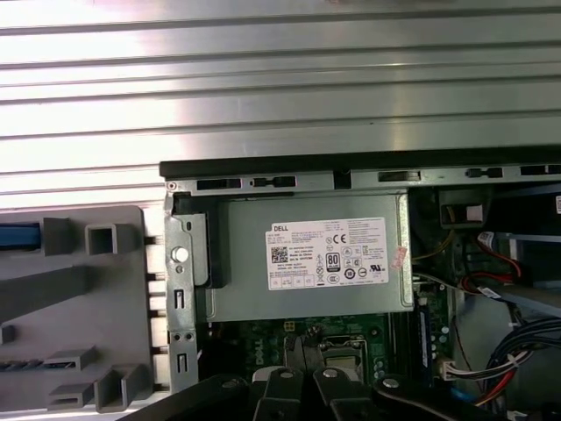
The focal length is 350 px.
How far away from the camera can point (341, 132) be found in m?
0.381

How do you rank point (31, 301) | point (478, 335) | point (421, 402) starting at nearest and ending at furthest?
point (421, 402), point (31, 301), point (478, 335)

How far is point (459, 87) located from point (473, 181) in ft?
0.733

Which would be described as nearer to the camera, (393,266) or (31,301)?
(393,266)

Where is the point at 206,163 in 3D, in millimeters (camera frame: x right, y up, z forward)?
(-45, 30, 209)

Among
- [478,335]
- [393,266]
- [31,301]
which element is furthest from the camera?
[478,335]

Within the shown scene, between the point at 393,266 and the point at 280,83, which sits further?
the point at 280,83

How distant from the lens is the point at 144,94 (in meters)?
0.378

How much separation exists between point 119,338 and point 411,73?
0.430m

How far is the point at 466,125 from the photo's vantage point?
38.4 centimetres

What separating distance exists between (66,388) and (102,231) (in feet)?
0.548

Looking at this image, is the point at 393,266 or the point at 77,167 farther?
the point at 77,167

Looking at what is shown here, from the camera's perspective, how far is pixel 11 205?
37.3cm

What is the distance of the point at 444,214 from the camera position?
22.9 centimetres

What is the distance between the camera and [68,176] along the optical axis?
14.75 inches

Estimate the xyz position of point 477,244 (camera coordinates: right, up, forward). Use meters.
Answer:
(0.183, -0.028, 0.320)

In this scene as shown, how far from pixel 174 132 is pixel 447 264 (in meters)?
0.328

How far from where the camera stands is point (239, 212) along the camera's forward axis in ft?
0.722

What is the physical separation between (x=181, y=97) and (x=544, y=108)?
1.333 ft

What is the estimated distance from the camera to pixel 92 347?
0.362m

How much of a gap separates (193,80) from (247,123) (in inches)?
3.01

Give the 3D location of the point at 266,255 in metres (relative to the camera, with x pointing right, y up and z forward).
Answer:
(-0.009, -0.026, 0.220)

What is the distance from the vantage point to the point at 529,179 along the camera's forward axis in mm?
217
